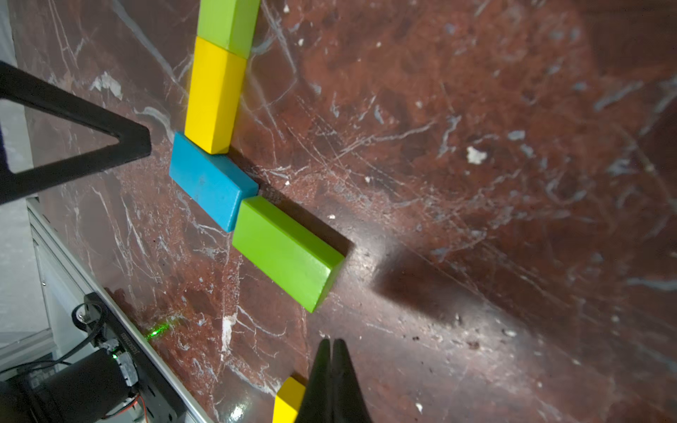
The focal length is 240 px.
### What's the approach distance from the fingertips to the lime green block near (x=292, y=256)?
Around 1.3 inches.

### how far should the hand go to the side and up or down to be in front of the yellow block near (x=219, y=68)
2.2 inches left, 3.7 inches up.

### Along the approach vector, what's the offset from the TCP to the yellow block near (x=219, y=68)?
Around 2.8 inches.

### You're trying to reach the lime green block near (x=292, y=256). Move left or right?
Left.

